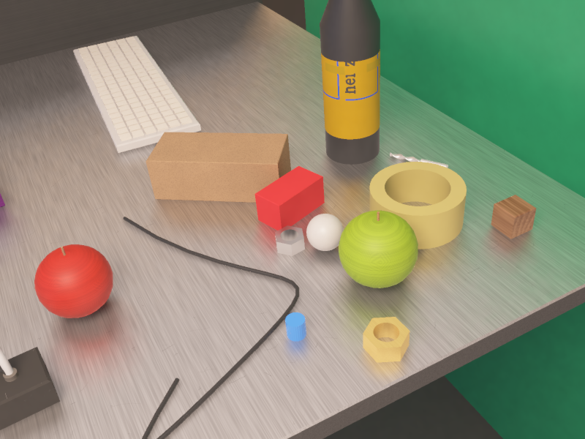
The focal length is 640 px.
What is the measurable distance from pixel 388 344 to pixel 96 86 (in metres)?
0.758

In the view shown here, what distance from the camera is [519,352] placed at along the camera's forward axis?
124.4cm

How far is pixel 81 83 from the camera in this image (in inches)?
46.25

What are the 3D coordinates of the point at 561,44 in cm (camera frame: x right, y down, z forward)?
(37.9, -24.5, 90.1)

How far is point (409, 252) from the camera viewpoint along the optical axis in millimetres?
647

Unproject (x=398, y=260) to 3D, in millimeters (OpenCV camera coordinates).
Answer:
(106, 41, 641)

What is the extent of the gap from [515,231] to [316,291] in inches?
9.47

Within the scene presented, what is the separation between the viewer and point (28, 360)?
1.964ft

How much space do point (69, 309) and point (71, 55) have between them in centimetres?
79.2

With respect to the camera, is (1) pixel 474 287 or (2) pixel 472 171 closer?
(1) pixel 474 287

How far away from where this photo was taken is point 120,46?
4.131 feet

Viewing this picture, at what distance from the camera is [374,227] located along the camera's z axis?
2.126 ft

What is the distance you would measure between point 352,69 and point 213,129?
0.923ft

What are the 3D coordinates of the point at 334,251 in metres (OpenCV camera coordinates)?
(0.049, 0.037, 0.741)

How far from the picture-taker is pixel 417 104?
1011 millimetres

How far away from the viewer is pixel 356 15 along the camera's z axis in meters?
0.769

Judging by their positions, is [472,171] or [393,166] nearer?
[393,166]

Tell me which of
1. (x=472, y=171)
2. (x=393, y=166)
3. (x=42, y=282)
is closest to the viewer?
(x=42, y=282)

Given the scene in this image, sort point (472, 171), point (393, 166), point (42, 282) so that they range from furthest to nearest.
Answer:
point (472, 171), point (393, 166), point (42, 282)

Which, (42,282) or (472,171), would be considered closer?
(42,282)

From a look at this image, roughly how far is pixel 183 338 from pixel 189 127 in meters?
0.425

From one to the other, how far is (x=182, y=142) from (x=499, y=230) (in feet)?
1.366

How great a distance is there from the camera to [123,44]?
1264 millimetres
